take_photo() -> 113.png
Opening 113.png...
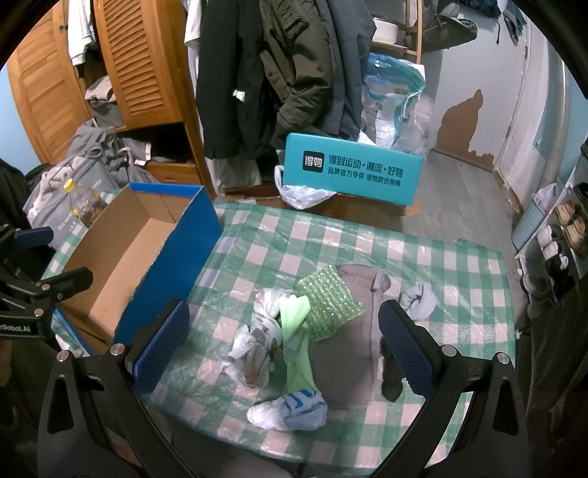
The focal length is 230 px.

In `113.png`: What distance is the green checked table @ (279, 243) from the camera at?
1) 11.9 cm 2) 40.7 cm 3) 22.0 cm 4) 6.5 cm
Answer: 2
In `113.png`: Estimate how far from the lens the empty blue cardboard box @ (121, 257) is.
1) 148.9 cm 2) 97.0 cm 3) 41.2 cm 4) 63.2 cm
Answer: 3
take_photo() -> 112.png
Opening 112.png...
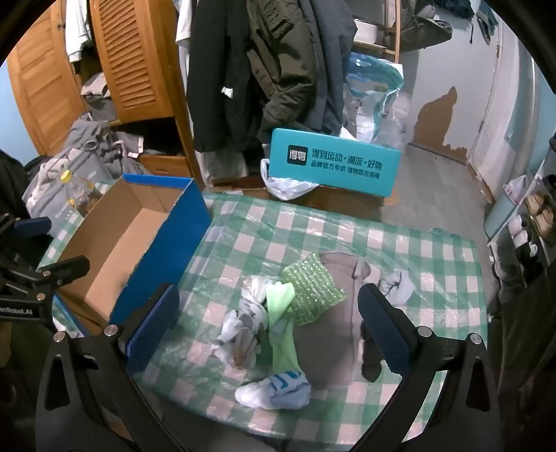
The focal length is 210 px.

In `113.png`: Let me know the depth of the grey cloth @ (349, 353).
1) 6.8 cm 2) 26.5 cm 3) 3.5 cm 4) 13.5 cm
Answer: 2
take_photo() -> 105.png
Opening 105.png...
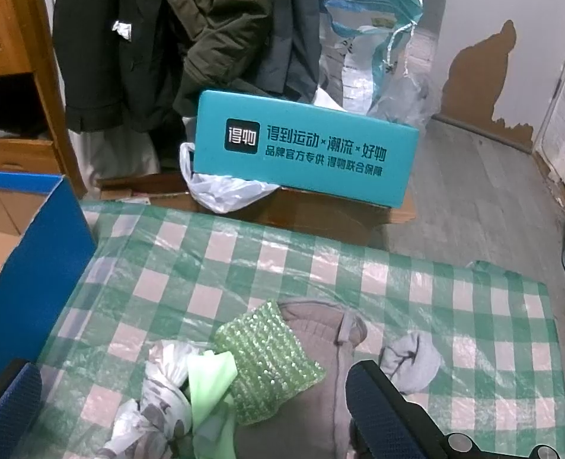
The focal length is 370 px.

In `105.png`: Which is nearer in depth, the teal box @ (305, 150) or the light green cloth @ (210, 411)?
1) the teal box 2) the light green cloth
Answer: 2
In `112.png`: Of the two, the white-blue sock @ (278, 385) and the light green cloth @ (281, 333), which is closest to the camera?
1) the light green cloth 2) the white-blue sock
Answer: 2
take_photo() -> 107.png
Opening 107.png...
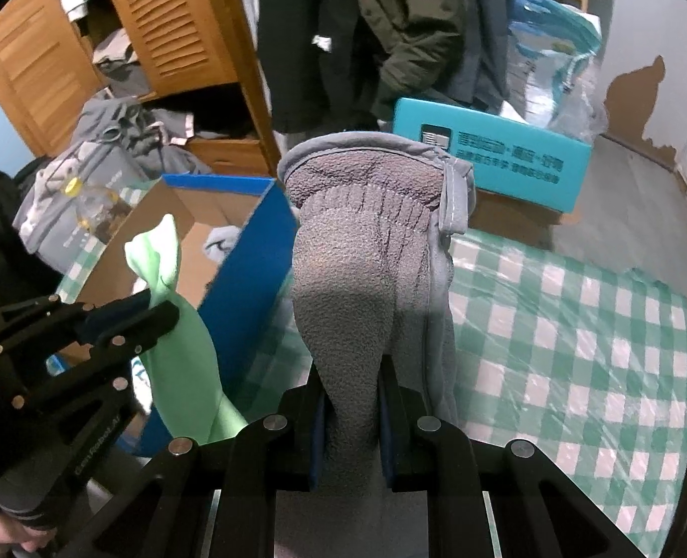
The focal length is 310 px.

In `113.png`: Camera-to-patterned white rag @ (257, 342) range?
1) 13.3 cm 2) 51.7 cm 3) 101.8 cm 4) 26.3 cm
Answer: 4
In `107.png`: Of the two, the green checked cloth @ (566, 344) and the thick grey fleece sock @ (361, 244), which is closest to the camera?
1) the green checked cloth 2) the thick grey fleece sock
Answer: 2
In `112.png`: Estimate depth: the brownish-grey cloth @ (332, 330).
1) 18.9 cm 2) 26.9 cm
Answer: 2
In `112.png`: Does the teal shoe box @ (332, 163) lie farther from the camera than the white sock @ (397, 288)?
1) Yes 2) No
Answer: 1
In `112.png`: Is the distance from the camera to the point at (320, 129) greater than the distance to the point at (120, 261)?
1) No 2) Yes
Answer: 2
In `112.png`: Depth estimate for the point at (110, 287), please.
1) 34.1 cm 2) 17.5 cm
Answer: 1
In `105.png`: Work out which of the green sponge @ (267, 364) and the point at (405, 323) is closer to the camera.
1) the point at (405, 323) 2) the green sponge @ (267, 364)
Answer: 2
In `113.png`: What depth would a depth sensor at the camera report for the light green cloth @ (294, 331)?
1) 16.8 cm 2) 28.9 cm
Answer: 2
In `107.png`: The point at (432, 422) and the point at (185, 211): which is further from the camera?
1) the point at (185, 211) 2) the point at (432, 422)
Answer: 1
